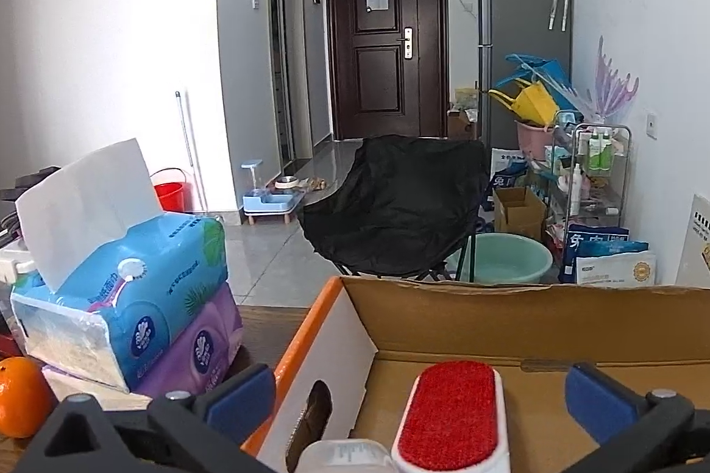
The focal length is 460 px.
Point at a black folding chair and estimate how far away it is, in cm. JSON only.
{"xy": [400, 209], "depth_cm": 154.5}
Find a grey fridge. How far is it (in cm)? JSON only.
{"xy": [522, 32], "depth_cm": 247.9}
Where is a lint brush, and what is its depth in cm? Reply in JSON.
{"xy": [449, 422], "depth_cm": 21.6}
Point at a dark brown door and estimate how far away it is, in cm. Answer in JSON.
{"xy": [385, 32], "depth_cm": 405.9}
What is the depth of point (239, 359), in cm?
33.8
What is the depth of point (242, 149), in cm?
257.5
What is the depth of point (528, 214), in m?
2.024
